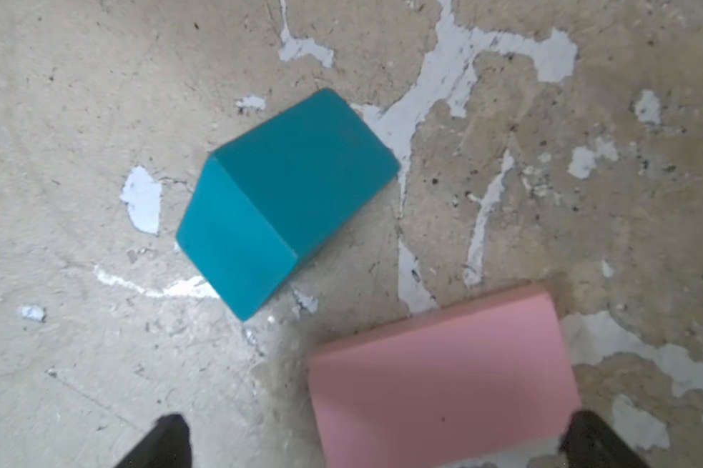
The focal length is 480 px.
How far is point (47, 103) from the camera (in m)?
0.138
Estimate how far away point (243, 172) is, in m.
0.106
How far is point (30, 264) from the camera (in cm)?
13.6
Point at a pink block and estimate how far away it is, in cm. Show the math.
Location: (450, 386)
Edge pixels: (317, 421), (568, 353)
Size in pixels = sqrt((568 - 317)**2 + (421 - 353)**2) = 260 px
Actual size ~ 6.0 cm
Distance = focal length * actual size / size in pixels = 480 * 6.0 / 260 = 11.1 cm
